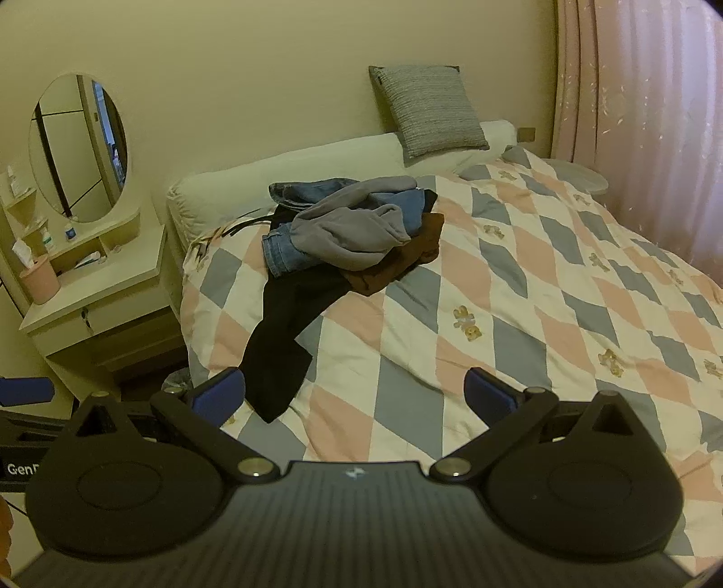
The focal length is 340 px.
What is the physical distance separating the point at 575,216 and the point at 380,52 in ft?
3.16

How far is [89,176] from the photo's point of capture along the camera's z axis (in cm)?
183.4

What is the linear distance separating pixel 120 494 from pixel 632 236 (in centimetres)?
138.3

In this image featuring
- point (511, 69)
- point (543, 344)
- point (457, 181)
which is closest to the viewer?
point (543, 344)

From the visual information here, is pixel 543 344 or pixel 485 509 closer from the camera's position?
pixel 485 509

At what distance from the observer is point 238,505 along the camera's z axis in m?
0.04

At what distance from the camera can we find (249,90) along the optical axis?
99.7 centimetres

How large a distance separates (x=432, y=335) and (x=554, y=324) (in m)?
0.30

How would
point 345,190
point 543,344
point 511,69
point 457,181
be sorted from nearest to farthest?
point 543,344, point 345,190, point 457,181, point 511,69

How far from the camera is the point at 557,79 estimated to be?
1.42 m

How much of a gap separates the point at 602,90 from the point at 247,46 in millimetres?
1742

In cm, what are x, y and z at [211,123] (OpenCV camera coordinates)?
(-52.2, -58.9, 100.1)

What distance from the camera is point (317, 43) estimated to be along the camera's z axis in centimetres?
99.5

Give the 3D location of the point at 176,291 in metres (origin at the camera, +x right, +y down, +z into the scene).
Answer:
(-0.617, 0.001, 1.019)

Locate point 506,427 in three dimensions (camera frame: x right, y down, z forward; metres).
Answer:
(0.035, 0.032, 0.069)

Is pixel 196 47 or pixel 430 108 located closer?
pixel 196 47

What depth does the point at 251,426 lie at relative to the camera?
554mm

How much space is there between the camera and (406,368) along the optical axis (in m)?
0.63

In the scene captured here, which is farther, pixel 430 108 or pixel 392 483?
pixel 430 108

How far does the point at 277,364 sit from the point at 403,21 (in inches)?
53.78

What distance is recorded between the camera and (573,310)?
70.5 centimetres

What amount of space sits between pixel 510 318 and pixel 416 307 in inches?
8.39

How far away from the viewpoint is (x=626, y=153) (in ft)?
4.15
